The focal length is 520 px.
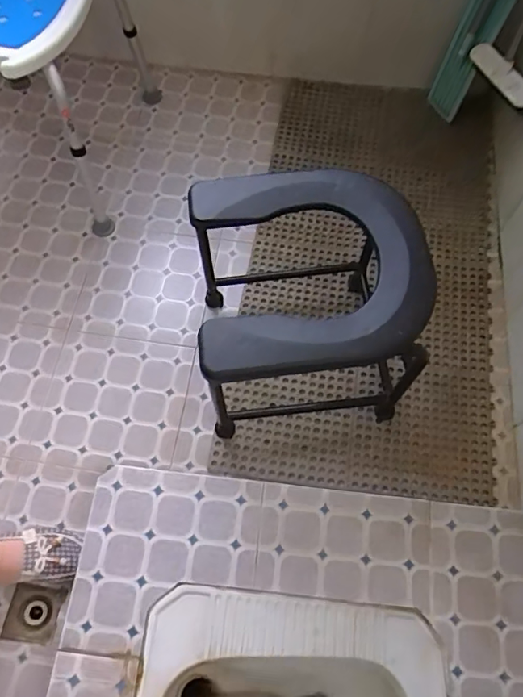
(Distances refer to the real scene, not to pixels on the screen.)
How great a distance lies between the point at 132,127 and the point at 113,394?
2.591 feet

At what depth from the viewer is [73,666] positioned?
825 millimetres

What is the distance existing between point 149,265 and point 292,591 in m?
0.805

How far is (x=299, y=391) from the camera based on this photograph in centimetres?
115.3

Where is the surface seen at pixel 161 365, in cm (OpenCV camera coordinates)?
(-22.6, 3.7, 117.4)

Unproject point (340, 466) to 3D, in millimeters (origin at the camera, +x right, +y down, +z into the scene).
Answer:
(164, 244, 1077)

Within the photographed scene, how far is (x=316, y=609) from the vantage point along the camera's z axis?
2.860 ft

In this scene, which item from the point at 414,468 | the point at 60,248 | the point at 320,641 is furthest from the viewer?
the point at 60,248

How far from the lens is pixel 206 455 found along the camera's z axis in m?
1.080

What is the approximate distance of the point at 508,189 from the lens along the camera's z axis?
4.524ft

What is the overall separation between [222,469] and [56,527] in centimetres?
34.0

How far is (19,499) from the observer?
1.045 meters

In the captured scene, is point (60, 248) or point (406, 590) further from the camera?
point (60, 248)

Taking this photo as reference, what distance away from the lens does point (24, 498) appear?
1.049m

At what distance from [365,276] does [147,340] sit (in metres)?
0.529

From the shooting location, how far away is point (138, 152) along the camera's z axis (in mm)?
1446

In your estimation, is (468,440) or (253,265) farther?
(253,265)

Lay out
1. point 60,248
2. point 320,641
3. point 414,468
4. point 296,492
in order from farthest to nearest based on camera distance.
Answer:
1. point 60,248
2. point 414,468
3. point 296,492
4. point 320,641

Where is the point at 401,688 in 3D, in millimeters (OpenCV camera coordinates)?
(231, 560, 858)

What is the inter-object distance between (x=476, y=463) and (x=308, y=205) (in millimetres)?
644

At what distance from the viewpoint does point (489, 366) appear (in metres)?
1.181

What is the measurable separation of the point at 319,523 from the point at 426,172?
1.023 meters
